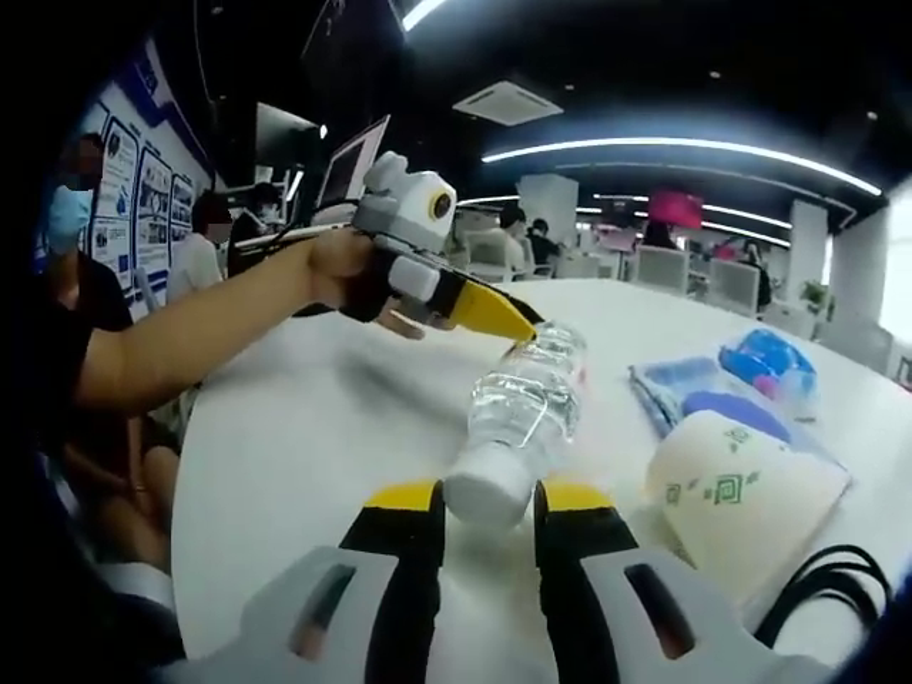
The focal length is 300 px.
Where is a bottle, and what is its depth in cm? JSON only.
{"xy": [523, 413], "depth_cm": 12.7}
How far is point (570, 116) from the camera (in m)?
2.81
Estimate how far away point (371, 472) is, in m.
0.14
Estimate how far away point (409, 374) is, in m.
0.26
